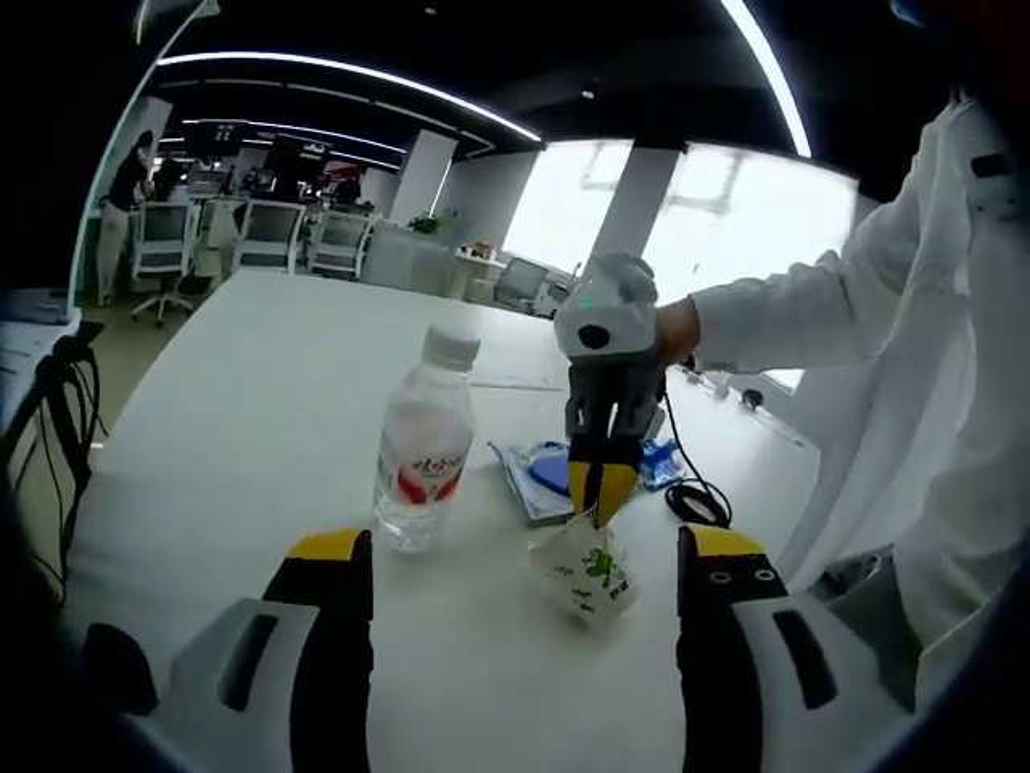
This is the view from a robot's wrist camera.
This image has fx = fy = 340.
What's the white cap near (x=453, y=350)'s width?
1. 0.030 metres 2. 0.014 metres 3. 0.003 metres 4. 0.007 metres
1.
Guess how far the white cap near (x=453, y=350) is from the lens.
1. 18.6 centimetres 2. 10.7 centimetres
1.
